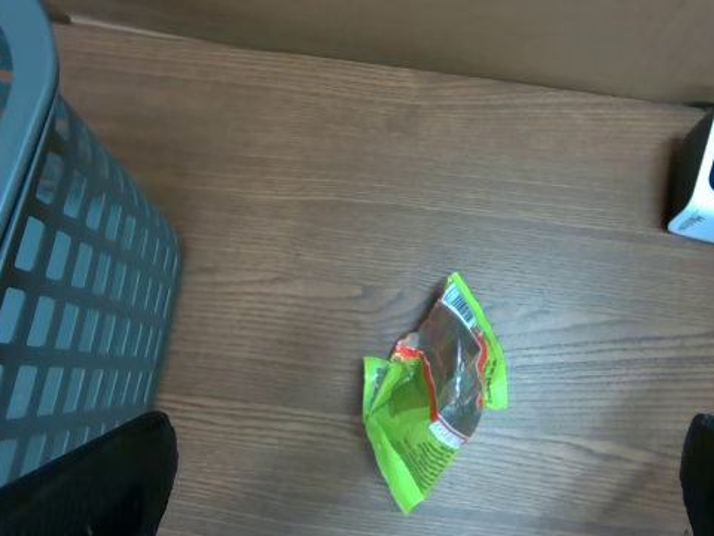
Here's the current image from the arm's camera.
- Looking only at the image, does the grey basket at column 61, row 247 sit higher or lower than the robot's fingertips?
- Higher
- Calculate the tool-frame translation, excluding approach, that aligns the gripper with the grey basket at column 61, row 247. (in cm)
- Left: 20.7 centimetres and down: 3.7 centimetres
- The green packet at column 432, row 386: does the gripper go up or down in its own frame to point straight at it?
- Down
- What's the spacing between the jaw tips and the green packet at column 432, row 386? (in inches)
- Around 12.5 inches
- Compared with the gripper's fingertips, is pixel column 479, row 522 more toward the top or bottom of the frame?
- Bottom
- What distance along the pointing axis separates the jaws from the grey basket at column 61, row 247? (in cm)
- Around 18.0 centimetres
